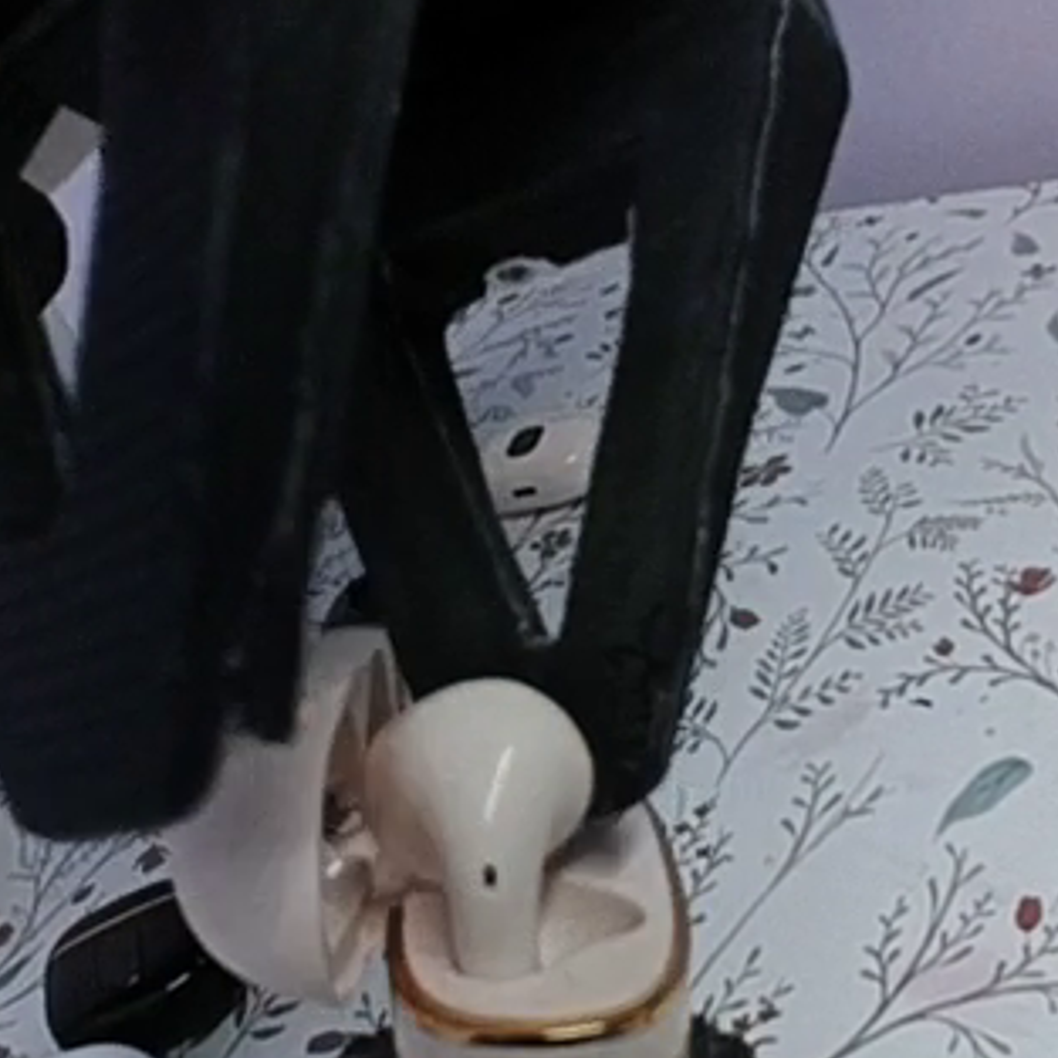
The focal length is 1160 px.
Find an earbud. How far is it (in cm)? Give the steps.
Pixel: (478, 768)
Edge pixels: (367, 791), (558, 849)
Size in the image = √((558 − 367)² + (849 − 791)²) = 200 px
True size ≈ 1.3 cm
Distance = focal length × true size ÷ size in the image = 1160 × 1.3 ÷ 200 = 7.5 cm
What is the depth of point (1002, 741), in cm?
23.9
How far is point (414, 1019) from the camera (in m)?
0.071
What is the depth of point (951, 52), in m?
0.553
